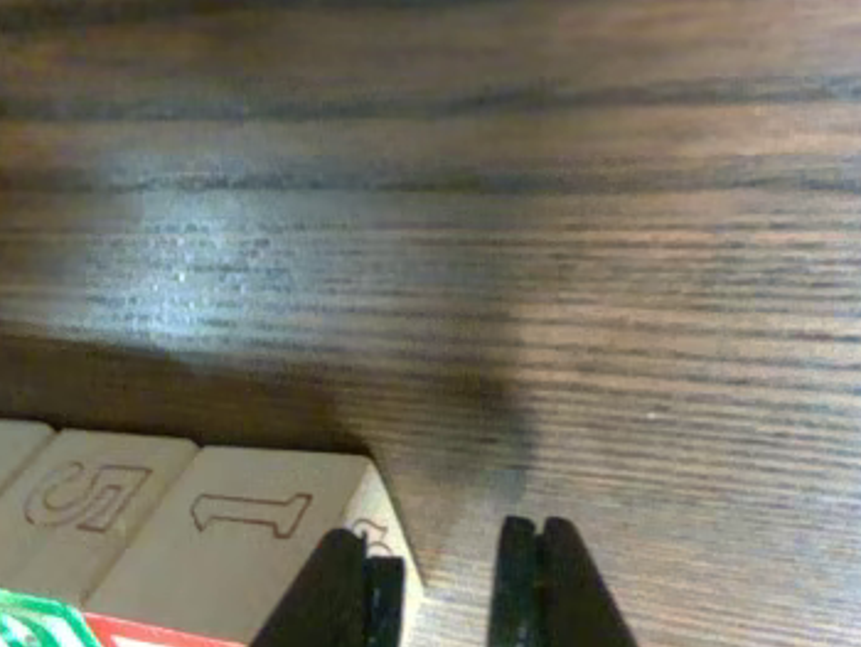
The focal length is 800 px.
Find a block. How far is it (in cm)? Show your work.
Location: (180, 606)
Endpoints: (91, 630), (388, 499)
Size in the image = sqrt((388 - 91)^2 + (630 - 499)^2) = 325 px
Actual size ≈ 4.2 cm
Depth = focal length * actual size / size in the image = 800 * 4.2 / 325 = 10.3 cm
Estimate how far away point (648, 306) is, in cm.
8.4
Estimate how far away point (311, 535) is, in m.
0.103
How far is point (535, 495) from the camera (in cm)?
10.5
